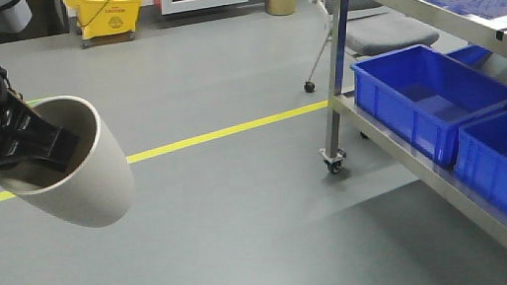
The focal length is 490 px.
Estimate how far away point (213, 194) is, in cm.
196.0
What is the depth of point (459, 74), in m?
1.781
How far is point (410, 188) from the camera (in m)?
1.975
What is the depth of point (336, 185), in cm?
199.3
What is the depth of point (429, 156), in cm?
153.5
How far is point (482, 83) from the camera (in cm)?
172.4
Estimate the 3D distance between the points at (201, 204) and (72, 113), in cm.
162.1
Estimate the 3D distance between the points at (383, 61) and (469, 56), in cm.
36.6
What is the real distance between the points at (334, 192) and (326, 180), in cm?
8.0
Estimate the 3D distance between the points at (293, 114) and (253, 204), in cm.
66.4
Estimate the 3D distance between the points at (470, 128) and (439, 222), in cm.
57.3
